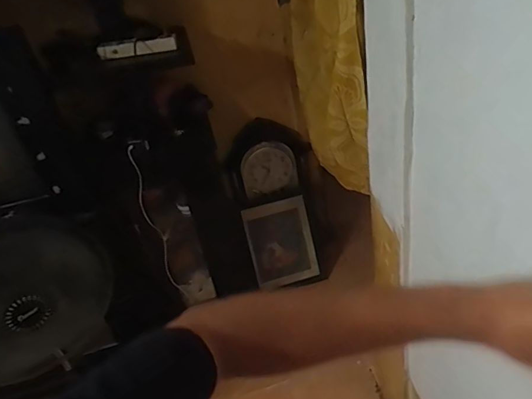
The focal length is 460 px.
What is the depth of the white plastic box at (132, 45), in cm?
136.1
